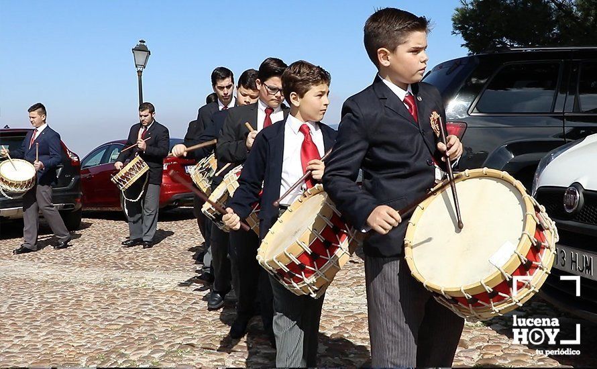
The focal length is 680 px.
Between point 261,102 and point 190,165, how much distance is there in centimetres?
698

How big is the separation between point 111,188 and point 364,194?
33.9 feet

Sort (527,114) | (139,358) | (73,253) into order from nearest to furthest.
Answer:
(139,358) < (527,114) < (73,253)

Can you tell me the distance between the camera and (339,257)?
9.36 ft

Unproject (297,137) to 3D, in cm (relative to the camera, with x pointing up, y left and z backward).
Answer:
(26, 1, -379)

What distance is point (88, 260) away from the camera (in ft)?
29.3

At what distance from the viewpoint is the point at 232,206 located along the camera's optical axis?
375 centimetres

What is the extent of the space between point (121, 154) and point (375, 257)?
25.4ft

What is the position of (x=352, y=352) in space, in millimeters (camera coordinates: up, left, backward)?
(-1099, -353, -4449)

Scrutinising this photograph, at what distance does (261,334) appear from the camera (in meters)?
4.99

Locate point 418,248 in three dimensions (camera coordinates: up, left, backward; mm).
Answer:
(-246, -462, -2611)

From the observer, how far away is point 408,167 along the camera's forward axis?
8.89 feet

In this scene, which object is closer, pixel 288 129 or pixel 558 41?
pixel 288 129

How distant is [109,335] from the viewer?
5203 millimetres

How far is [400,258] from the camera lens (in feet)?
8.89

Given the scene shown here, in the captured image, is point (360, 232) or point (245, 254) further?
point (245, 254)

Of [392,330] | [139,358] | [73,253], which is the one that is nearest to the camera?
[392,330]

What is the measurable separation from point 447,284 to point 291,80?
5.50ft

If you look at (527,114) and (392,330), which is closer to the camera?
(392,330)

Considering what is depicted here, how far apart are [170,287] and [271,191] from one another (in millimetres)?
3499

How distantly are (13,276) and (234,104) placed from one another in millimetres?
3687

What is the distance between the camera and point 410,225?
266 centimetres

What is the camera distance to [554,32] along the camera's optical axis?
562 inches
